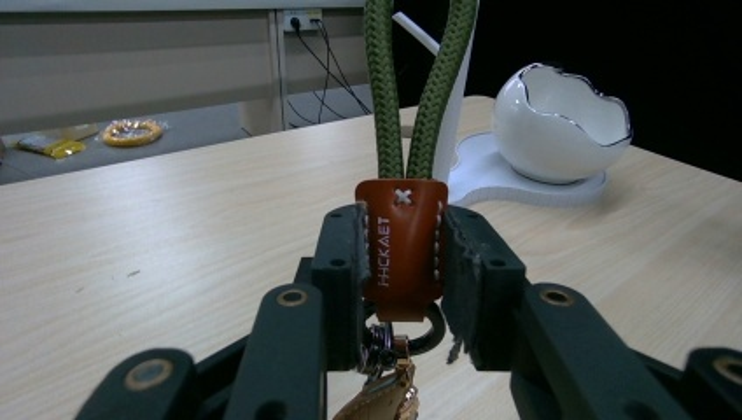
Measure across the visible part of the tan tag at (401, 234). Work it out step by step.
Real size ≈ 3.7 cm
Endpoints: (401, 179), (401, 321)
Apparent size = 321 − 179 = 142 px
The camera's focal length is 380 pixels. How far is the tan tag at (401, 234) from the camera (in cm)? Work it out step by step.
Depth = focal length × real size / apparent size = 380 × 3.7 / 142 = 9.9 cm
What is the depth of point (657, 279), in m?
0.296
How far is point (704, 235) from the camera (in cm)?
35.3
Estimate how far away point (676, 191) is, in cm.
42.5
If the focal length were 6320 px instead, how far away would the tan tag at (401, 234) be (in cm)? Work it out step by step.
Depth = focal length × real size / apparent size = 6320 × 3.7 / 142 = 164.7 cm
